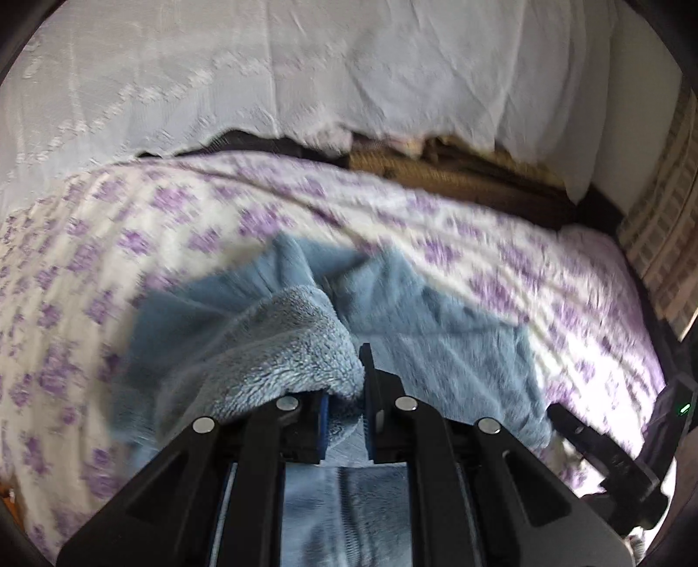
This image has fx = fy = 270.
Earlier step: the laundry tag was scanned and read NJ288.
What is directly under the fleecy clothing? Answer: A floral bed cover.
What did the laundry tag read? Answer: The laundry tag read NJ288.
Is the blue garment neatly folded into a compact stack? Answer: No, it is spread out with one part bunched up over it.
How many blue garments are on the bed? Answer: There is one blue garment on the bed.
Say the depth of the soft pale-blue fleece garment at <279, 345>. Answer in cm. Number only. Answer: 9.2
The spot at <393, 369> is how far from the camera? Answer in cm. Number only. Answer: 20.7
